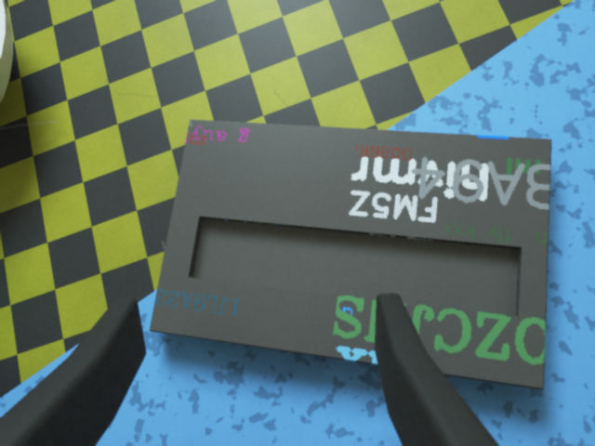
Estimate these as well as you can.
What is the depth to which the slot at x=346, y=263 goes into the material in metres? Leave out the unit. 0.004
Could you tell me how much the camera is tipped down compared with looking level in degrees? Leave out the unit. 73
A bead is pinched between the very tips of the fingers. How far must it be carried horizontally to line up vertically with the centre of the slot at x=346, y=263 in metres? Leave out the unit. 0.031
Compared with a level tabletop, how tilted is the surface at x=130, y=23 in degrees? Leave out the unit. 0
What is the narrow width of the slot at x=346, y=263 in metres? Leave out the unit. 0.021
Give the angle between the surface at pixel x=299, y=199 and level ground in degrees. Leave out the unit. 0
